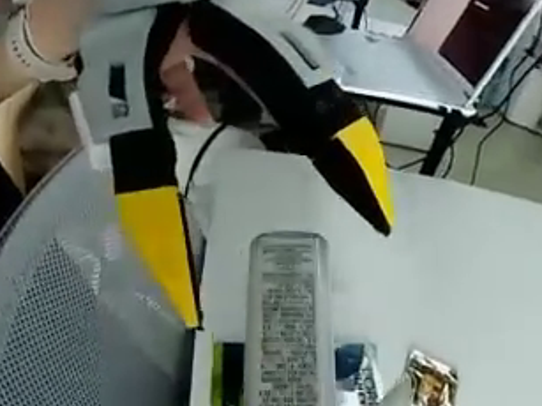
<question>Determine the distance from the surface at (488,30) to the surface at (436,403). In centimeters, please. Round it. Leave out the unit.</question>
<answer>55</answer>
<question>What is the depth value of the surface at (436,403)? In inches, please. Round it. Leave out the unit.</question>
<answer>12</answer>
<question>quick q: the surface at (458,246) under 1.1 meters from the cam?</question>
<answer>Yes.</answer>
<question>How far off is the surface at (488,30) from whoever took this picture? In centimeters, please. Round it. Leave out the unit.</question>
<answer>48</answer>
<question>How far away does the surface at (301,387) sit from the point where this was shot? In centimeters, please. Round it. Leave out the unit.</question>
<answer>10</answer>
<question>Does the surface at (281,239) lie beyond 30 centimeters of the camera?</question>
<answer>No.</answer>
